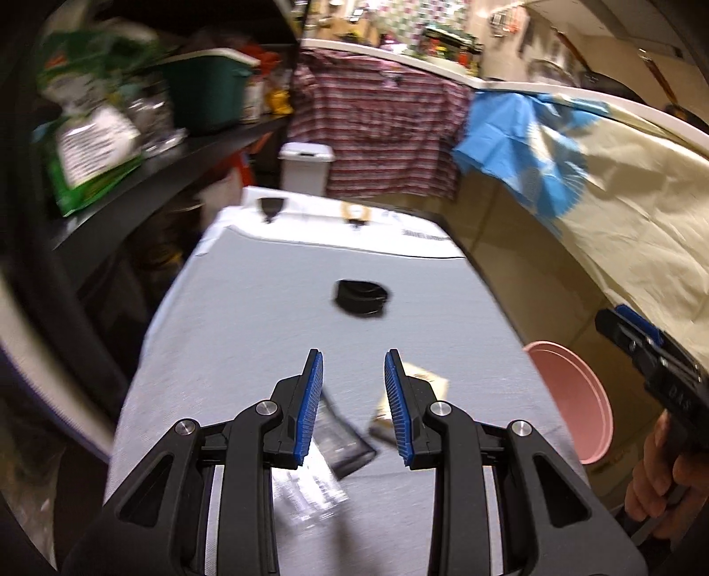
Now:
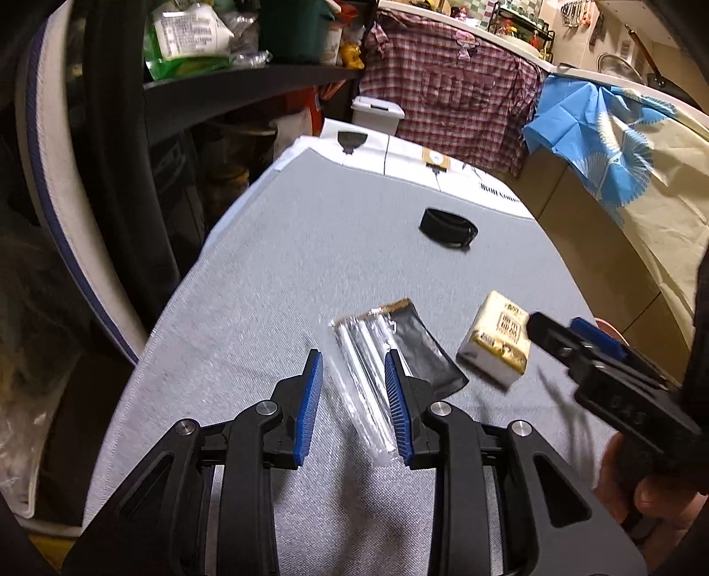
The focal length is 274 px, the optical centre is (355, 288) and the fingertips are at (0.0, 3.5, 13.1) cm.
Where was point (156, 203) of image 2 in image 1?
[87, 329]
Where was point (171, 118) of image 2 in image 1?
[88, 253]
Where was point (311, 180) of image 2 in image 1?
[229, 266]
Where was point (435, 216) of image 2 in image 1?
[346, 289]
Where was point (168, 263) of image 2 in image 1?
[113, 376]
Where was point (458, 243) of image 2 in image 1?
[372, 311]
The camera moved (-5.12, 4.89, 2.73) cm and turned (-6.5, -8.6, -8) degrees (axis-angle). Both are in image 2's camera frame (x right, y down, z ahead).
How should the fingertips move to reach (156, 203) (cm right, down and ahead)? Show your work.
Match in image 1: (87, 329)
Lens distortion: too large to triangulate
Estimated depth ≈ 14.0 cm
Right of the camera ≈ -13.3 cm
Down from the camera ≈ -5.7 cm
From the fingertips = (right, down, depth) - fingertips = (-13.3, -5.7, 14.0) - (0.0, 3.5, 13.1) = (-13.3, -9.2, 0.9) cm
Between the fingers? no
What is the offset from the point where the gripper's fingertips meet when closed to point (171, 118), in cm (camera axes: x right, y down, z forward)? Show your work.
Match in image 1: (88, 253)
Lens distortion: too large to triangulate
Estimated depth ≈ 12.3 cm
Right of the camera ≈ -12.2 cm
Down from the camera ≈ -11.3 cm
From the fingertips = (right, down, depth) - fingertips = (-12.2, -11.3, 12.3) - (0.0, 3.5, 13.1) = (-12.2, -14.8, -0.8) cm
Between the fingers? no
